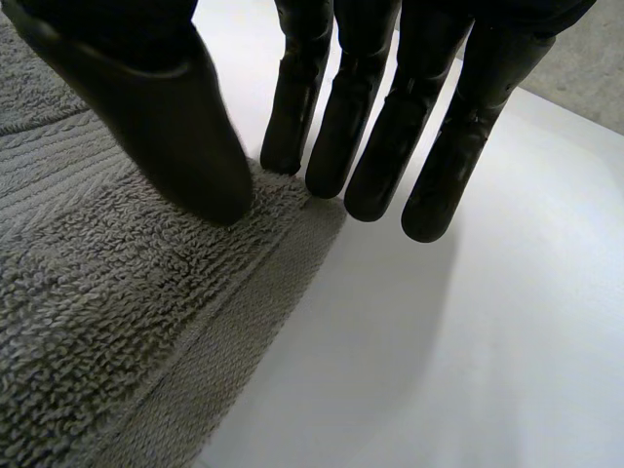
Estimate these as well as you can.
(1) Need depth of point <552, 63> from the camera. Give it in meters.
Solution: 0.46 meters
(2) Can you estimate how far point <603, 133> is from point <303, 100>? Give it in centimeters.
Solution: 44 centimeters
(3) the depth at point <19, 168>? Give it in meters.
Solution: 0.11 meters
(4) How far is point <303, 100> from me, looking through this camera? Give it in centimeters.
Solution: 14 centimeters
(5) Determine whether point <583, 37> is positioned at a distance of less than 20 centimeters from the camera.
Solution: No
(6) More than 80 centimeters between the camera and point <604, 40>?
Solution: No
